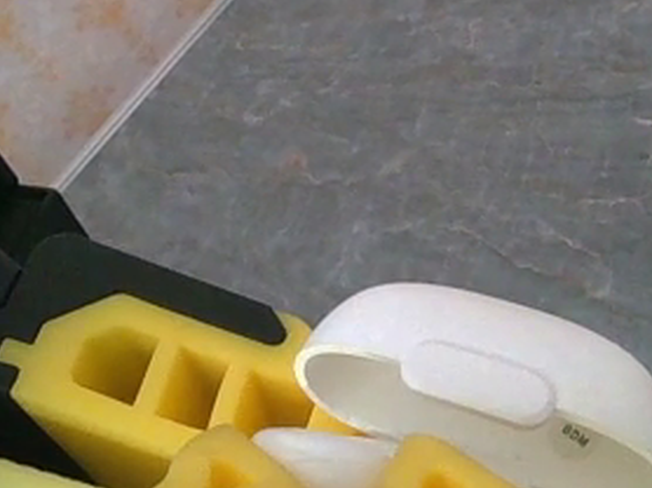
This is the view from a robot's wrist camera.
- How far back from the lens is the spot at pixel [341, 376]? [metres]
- 0.116 metres
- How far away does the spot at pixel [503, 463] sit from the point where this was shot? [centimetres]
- 11.5 centimetres
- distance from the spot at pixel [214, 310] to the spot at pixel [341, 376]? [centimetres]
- 2.9 centimetres
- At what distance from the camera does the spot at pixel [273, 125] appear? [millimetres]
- 620 millimetres
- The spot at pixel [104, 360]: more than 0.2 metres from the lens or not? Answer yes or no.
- No
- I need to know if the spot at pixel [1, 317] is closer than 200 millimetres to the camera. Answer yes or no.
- Yes
